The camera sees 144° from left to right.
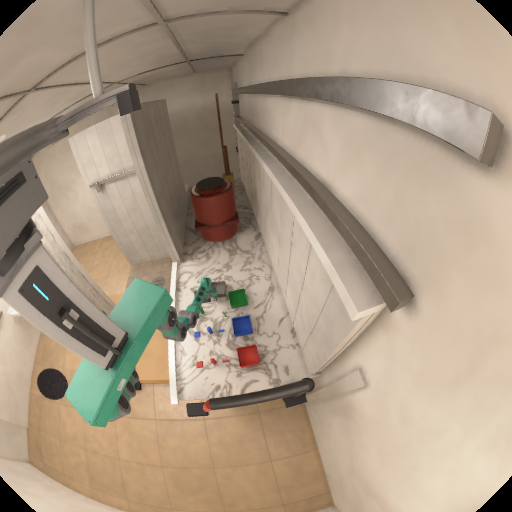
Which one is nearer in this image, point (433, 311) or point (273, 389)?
point (433, 311)

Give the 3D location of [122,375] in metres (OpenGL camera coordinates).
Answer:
(-0.442, -0.395, -0.489)

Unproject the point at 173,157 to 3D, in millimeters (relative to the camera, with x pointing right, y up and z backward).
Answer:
(-984, 1175, -2095)

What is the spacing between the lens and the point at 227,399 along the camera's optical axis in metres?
0.686

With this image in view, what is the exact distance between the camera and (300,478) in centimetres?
111.7

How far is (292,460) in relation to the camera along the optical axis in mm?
1286

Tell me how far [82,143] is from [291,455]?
4.315 metres

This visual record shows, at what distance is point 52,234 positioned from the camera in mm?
1341

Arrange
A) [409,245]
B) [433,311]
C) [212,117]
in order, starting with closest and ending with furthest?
[433,311] < [409,245] < [212,117]

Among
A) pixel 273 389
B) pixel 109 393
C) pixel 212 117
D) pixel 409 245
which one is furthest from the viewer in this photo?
pixel 212 117

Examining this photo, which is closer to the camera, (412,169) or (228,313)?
(412,169)

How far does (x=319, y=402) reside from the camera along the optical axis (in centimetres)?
124.9

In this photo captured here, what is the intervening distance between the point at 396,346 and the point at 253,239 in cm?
176.9

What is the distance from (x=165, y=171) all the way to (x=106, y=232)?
3440 millimetres

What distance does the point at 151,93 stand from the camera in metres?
2.267

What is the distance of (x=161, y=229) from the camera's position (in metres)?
1.602

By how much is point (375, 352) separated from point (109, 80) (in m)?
2.817

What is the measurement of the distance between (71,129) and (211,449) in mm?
5295

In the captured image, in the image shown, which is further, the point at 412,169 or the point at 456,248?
the point at 412,169

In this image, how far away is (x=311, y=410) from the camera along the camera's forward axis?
1.500 m

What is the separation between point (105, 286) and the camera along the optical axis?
115.65 inches

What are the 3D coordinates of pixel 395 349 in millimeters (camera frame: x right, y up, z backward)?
(423, -283, -470)

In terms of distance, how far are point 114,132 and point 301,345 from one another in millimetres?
2954
